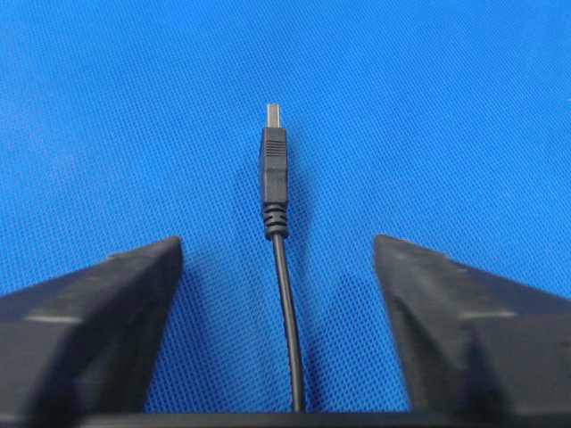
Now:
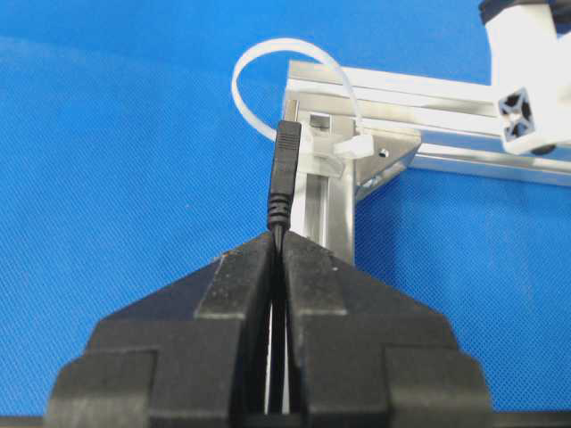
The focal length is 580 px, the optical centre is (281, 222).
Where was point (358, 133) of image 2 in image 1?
out of view
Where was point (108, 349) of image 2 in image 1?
on the gripper
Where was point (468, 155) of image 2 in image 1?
out of view
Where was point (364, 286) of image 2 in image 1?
on the gripper
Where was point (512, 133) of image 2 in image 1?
out of view
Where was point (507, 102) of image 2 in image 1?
out of view
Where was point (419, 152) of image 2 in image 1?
out of view
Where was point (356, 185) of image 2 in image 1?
out of view
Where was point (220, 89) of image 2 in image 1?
out of view
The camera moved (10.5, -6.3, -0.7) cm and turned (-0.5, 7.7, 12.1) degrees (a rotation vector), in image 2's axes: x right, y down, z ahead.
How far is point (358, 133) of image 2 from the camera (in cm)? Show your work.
In image 1: out of view, so can't triangulate
Depth by eye ≈ 23.7 cm
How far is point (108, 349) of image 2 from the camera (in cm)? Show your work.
In image 1: it moves with the camera, so can't triangulate
Depth by eye ≈ 8.3 cm
